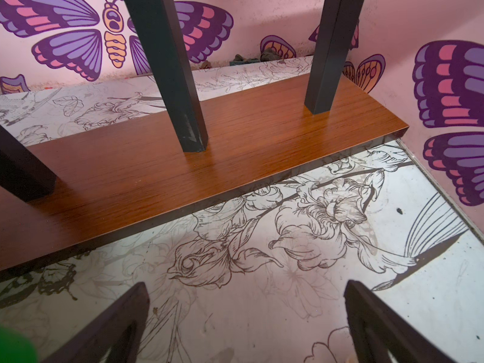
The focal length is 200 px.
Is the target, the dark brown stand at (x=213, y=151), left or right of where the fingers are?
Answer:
Left
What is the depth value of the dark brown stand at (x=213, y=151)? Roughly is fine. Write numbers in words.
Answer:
Two hundred twenty-six millimetres
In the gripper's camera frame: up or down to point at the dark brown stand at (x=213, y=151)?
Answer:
Up
